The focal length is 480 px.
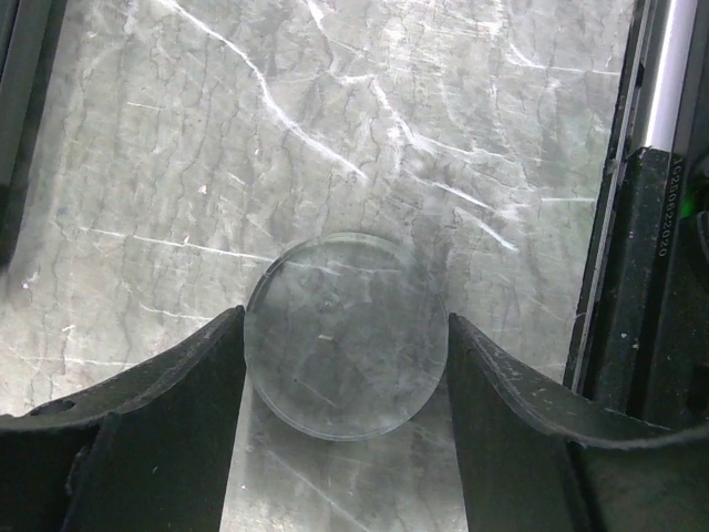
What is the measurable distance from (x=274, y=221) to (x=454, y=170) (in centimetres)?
6.3

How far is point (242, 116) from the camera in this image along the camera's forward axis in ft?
0.547

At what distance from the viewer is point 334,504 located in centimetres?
14.7

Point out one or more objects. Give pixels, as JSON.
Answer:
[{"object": "clear round disc", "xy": [345, 356]}]

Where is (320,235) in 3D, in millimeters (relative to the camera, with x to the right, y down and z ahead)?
(-11, -10, 159)

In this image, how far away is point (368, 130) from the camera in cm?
16.4

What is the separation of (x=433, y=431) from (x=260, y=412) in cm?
5.5

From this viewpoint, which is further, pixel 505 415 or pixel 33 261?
pixel 33 261

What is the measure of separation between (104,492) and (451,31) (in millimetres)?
168

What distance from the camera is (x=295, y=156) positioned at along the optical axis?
0.537 ft

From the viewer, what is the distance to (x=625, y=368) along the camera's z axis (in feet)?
0.482

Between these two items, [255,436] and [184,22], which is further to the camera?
[184,22]

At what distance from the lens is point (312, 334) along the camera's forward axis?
15.5cm

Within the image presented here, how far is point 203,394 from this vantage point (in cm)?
10.4

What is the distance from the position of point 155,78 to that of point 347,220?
0.086 metres

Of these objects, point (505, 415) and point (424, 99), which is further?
point (424, 99)

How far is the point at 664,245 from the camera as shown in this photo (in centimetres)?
14.9

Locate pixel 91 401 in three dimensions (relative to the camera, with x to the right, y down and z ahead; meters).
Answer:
(-0.043, 0.022, 0.080)
